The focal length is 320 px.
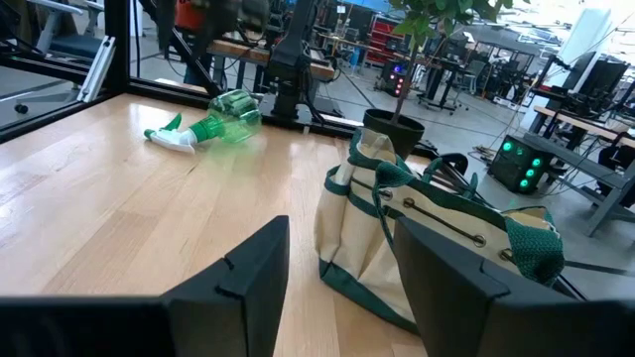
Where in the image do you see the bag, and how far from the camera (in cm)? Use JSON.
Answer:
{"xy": [446, 216], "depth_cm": 25.3}

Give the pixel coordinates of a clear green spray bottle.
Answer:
(213, 127)

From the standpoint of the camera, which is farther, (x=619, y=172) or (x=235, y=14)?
(x=619, y=172)

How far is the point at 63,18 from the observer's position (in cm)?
194.1

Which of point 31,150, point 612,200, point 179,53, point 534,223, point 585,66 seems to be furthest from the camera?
point 585,66

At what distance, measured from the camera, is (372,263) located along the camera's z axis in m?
0.286

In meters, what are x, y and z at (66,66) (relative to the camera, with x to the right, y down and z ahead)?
(-0.521, -0.232, 0.670)

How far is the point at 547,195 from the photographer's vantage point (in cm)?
333.8

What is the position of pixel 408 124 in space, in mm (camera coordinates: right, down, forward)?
(185, -106, 644)

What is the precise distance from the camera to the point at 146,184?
398mm

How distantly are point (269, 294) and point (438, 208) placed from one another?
208mm

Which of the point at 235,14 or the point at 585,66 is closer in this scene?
the point at 235,14

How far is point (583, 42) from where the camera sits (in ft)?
12.271

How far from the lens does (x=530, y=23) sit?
167.84 inches

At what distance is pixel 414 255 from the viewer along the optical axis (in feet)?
0.294

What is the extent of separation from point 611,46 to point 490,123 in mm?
1737

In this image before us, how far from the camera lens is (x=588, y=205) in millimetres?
3361

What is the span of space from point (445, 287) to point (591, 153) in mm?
4216

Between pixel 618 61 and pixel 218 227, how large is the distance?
4494 mm
